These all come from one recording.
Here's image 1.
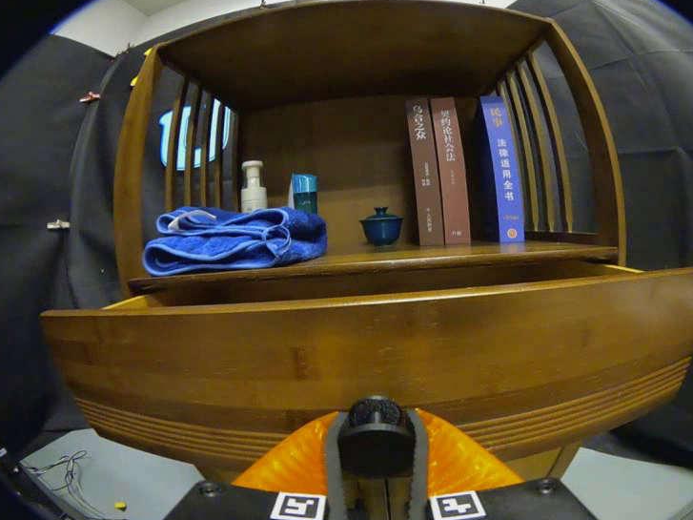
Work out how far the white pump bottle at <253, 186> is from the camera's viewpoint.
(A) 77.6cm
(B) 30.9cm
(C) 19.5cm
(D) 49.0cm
D
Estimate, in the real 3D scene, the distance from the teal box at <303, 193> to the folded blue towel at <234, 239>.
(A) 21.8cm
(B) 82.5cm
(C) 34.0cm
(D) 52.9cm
A
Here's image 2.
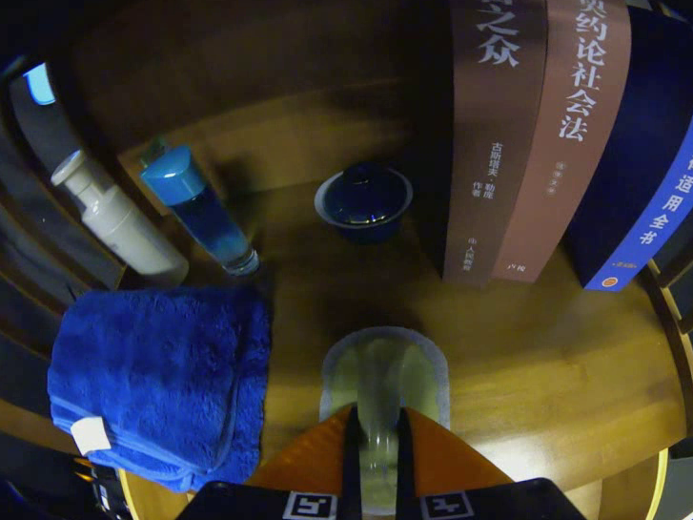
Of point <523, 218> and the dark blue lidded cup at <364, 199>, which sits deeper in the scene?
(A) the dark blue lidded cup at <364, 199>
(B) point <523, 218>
A
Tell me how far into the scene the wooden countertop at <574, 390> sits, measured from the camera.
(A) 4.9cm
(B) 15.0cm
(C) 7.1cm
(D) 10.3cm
B
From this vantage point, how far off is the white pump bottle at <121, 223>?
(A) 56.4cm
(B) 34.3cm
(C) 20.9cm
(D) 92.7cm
C
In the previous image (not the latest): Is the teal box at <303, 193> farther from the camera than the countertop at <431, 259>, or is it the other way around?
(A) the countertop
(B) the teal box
B
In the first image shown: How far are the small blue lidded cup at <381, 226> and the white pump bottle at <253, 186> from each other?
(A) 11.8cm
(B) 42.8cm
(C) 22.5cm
C
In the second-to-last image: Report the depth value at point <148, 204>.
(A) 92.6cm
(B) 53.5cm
A
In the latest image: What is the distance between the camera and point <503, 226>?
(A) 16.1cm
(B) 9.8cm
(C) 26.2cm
A
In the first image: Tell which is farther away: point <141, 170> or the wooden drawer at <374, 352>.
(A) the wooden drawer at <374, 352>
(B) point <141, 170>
B
